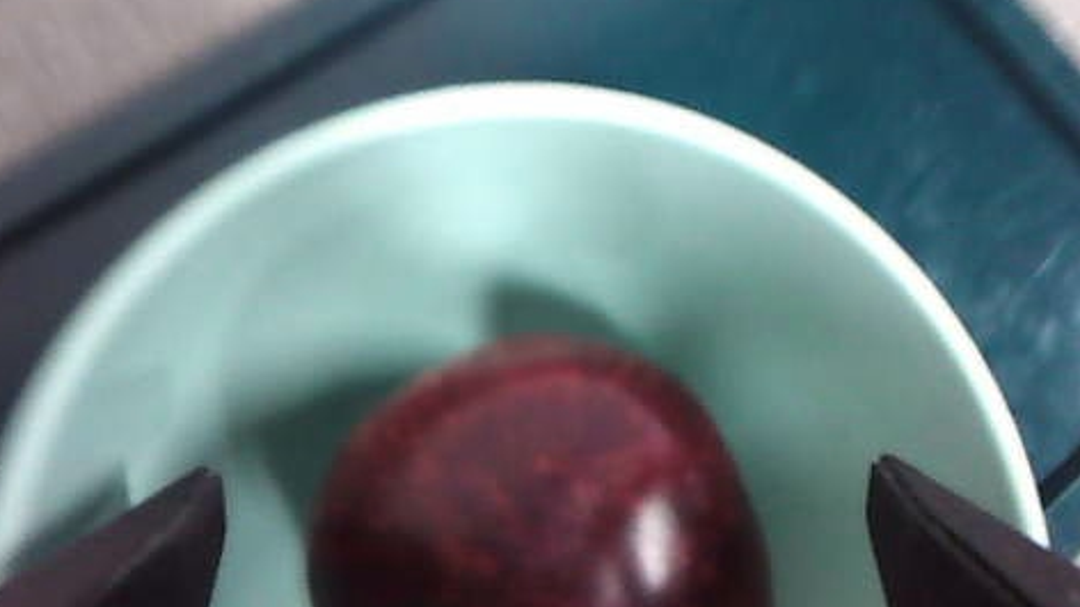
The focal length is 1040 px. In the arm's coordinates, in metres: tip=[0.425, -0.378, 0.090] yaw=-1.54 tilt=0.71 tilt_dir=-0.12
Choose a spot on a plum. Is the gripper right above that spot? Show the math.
Plum: at (548, 564)
Going straight down, the gripper lands at: (558, 492)
Offset right in the image ≈ -0.002 m
Offset up in the image ≈ -0.008 m
Image right, in the arm's axes = (cos(yaw), sin(yaw)) = (cos(-1.54), sin(-1.54)) = (0.031, -1.000)
Image up, in the arm's axes = (-sin(yaw), cos(yaw)) = (1.000, 0.031)
Move = offset right · image right + offset up · image up = -0.002 · (0.031, -1.000) + (-0.008) · (1.000, 0.031) = (-0.008, 0.002) m
Goal = tip + move = (0.425, -0.378) + (-0.008, 0.002) = (0.417, -0.376) m
Distance to move = √((-0.008)² + 0.002²) = 0.008 m
Lined up (within 0.02 m)? 0.008 < 0.02, so yes
